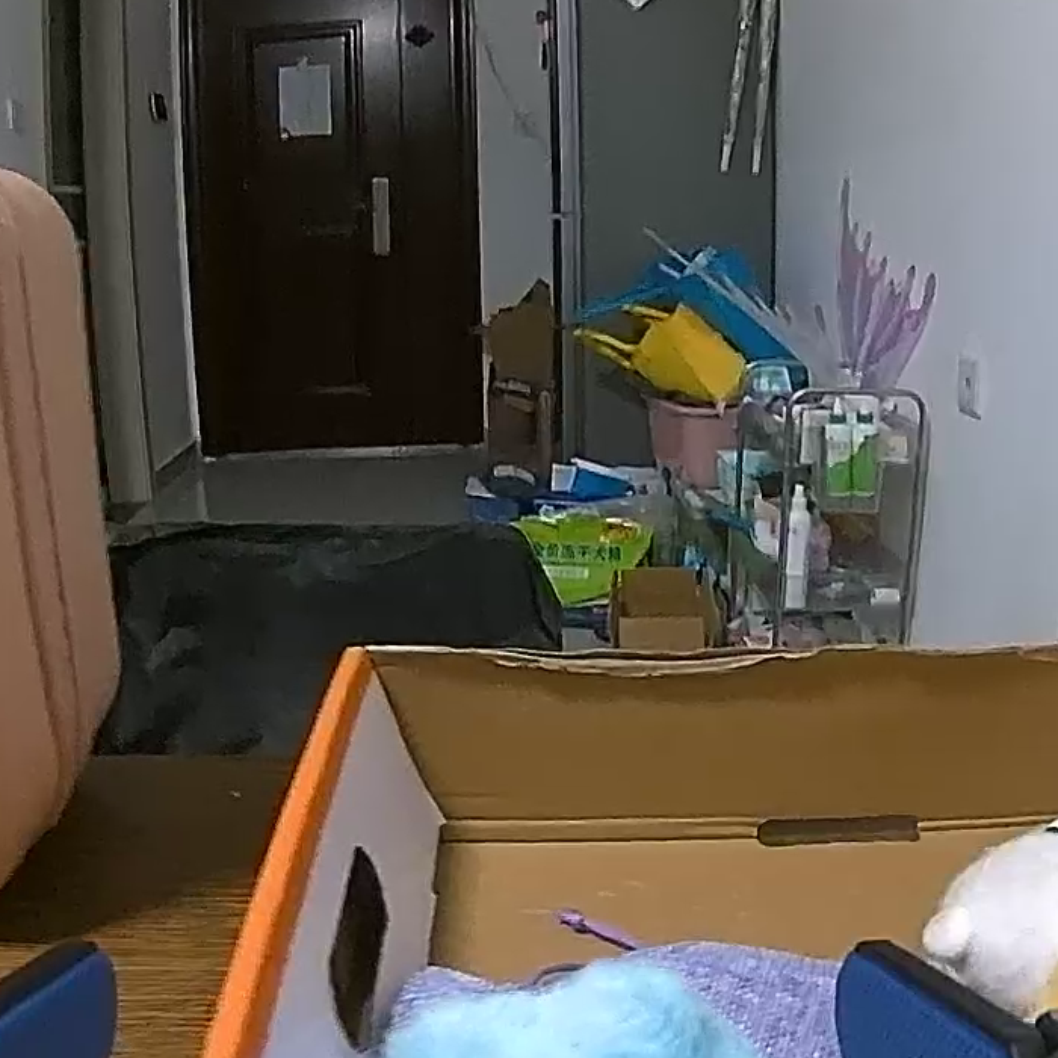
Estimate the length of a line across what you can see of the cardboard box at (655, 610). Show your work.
True span ≈ 19.4 cm
Endpoints: (612, 610), (718, 610)
Apparent span = 718 − 612 = 106 px
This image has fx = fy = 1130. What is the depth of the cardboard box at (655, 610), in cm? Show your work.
Distance = focal length × true span / apparent span = 1130 × 19.4 / 106 = 206.8 cm
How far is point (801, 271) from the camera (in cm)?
248.7
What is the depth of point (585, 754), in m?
0.369
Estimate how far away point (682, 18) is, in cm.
246.0
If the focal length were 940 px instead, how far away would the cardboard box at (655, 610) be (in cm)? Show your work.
Distance = focal length × true span / apparent span = 940 × 19.4 / 106 = 172.0 cm
